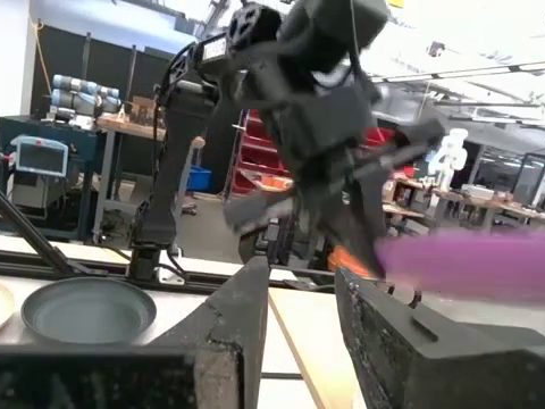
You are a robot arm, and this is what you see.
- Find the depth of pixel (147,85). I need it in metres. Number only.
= 3.65
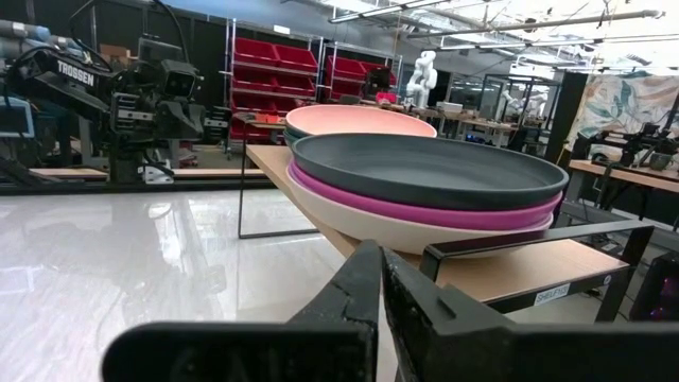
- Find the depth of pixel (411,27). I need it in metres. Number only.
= 5.22
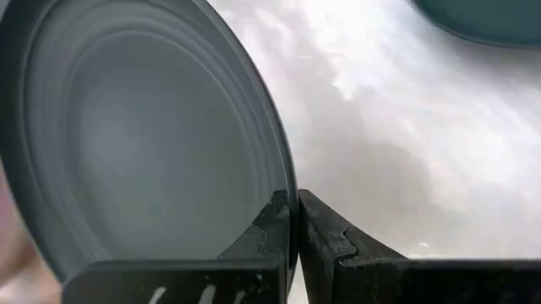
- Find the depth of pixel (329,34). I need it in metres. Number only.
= 0.25
